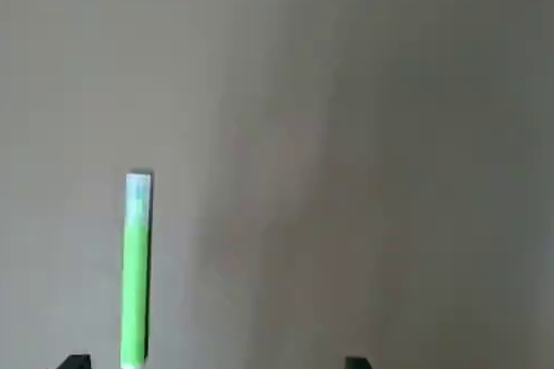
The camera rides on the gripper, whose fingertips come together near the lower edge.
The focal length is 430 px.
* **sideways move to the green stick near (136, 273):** 6.4 cm left
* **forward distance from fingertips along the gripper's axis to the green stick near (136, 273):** 12.6 cm
